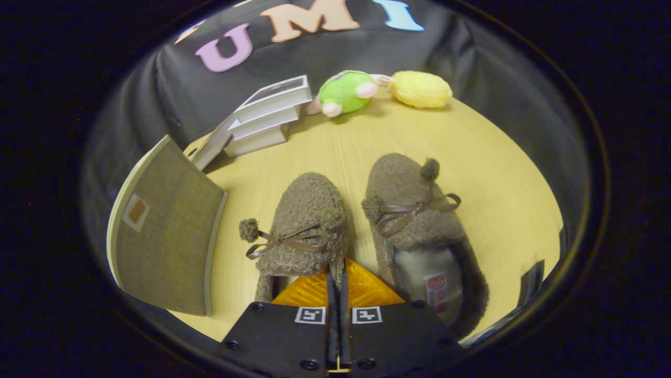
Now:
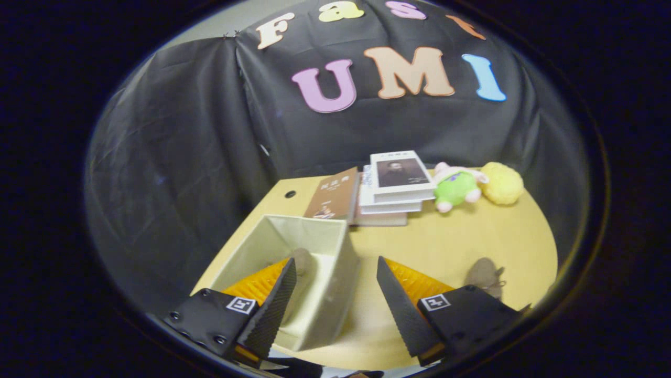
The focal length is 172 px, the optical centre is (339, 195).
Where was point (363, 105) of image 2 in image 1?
[260, 54]
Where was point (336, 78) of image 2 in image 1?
[233, 40]
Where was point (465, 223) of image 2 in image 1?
[371, 126]
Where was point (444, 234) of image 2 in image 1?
[335, 140]
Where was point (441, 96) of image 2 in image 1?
[343, 30]
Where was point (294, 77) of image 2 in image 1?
[198, 52]
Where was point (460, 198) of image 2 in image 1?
[352, 97]
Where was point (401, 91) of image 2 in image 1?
[297, 32]
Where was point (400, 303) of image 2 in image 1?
on the gripper
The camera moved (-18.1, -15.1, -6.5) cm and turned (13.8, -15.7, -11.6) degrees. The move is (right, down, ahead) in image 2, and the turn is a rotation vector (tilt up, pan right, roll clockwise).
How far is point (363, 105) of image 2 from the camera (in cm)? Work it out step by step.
Match in image 1: (260, 54)
Lens distortion: too large to triangulate
Depth ≈ 69.0 cm
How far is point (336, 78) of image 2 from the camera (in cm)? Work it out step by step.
Match in image 1: (233, 40)
Lens distortion: too large to triangulate
Depth ≈ 61.8 cm
